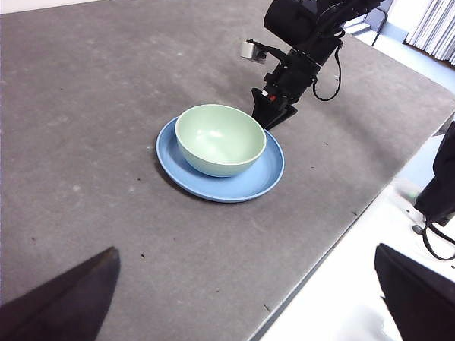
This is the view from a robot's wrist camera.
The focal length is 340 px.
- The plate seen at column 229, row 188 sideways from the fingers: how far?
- left: 3.0 centimeters
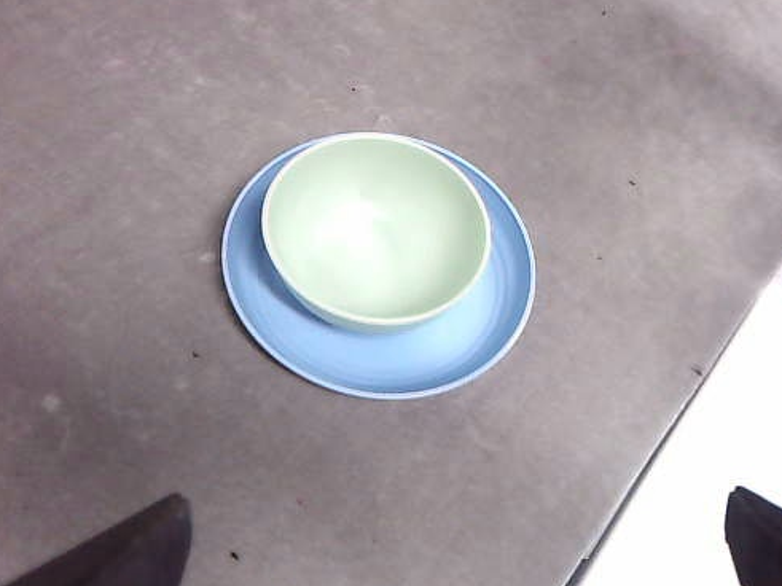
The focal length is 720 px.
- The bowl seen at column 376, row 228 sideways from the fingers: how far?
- left: 5.8 centimeters
